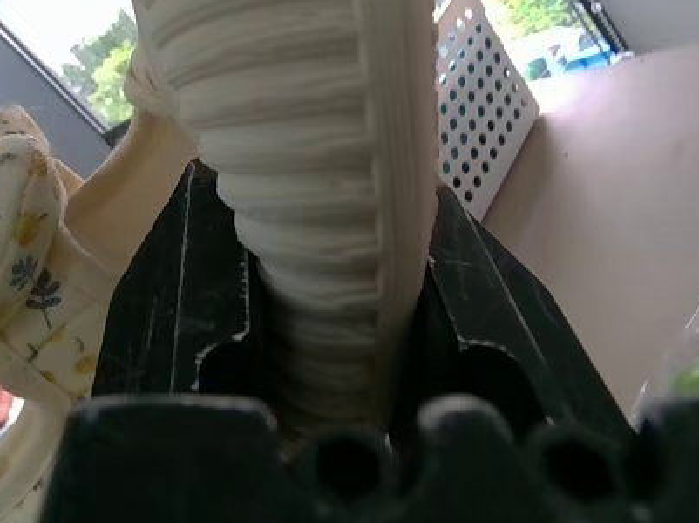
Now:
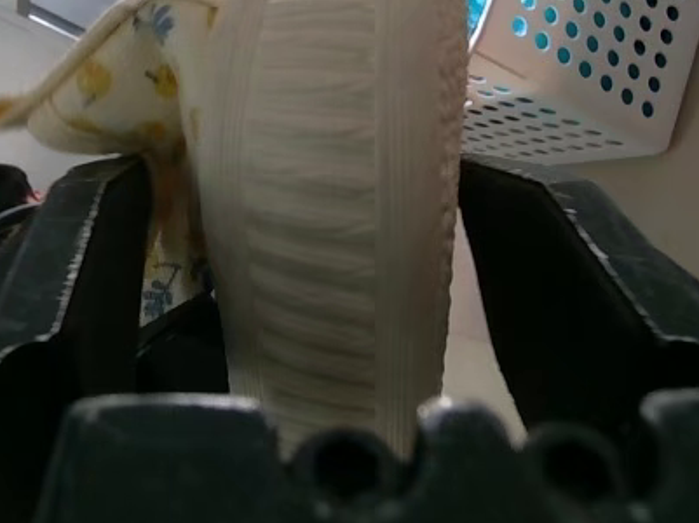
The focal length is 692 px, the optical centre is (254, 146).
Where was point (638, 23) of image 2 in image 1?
hidden
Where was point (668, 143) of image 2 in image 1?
hidden
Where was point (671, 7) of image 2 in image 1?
hidden
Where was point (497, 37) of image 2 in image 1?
hidden
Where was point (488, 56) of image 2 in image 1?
hidden
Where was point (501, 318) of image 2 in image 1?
on the gripper
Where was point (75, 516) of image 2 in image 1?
on the gripper
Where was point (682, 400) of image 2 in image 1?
on the gripper
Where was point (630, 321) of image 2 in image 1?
on the gripper
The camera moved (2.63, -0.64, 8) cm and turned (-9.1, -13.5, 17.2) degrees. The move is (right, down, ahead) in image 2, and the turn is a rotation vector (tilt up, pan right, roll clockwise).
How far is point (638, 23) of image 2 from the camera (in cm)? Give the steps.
Same point in image 1: hidden, so can't triangulate
Depth by eye ≈ 37.5 cm
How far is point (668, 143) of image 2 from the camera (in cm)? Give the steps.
Same point in image 1: hidden, so can't triangulate
Depth by eye ≈ 36.5 cm
